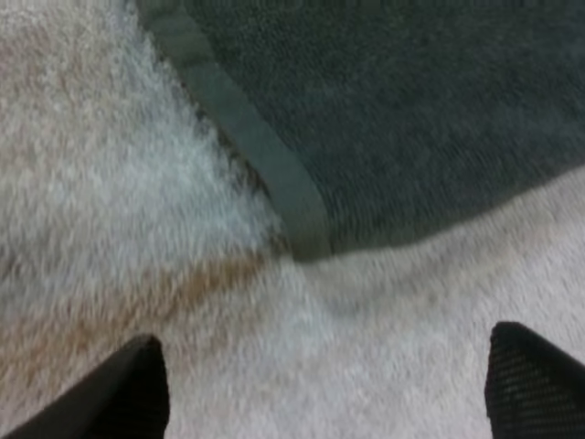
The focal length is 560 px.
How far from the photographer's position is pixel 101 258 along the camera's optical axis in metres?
0.179

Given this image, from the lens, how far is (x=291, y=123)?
0.194 metres

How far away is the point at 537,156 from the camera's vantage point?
8.85 inches

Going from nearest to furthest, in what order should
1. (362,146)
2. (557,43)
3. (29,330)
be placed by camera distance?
1. (29,330)
2. (362,146)
3. (557,43)

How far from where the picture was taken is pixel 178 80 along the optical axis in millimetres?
186

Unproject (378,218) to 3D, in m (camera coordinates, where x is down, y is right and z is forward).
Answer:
(-0.004, 0.027, 0.202)

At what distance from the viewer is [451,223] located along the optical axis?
216 mm

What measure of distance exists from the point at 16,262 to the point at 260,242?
7.6 cm

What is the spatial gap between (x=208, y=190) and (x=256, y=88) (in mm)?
39

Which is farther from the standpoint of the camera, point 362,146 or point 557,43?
point 557,43

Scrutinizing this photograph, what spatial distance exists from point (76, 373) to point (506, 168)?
6.79 inches

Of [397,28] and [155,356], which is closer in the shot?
[155,356]

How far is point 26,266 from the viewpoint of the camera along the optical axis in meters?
0.172

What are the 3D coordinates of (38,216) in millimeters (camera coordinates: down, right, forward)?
(-4, -82, 173)

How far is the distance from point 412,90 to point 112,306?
0.429 ft

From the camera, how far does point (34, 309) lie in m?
0.172

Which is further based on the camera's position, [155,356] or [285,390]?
[285,390]

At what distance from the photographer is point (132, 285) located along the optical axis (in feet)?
0.597

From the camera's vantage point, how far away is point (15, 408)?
172mm

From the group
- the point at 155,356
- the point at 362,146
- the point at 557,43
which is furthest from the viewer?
the point at 557,43

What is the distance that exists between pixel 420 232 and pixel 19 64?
147 mm

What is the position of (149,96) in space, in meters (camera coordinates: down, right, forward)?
(-0.044, -0.051, 0.183)

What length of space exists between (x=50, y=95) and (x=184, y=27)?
0.048 m
